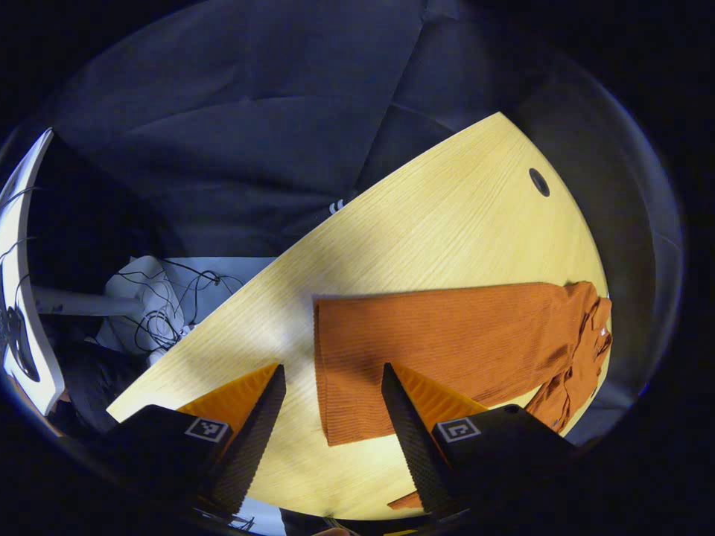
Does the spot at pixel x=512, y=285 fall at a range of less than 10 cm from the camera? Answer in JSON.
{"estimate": false}
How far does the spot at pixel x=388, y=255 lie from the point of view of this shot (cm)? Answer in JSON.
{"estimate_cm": 16.8}
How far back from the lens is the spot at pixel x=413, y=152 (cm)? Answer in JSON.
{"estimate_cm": 49.9}
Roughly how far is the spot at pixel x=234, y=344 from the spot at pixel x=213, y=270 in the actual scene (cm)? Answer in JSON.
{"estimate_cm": 85.2}
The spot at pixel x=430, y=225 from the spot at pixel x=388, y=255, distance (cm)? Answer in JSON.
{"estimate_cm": 4.9}
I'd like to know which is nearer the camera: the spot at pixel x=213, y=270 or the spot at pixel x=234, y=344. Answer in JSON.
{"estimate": "spot at pixel x=234, y=344"}
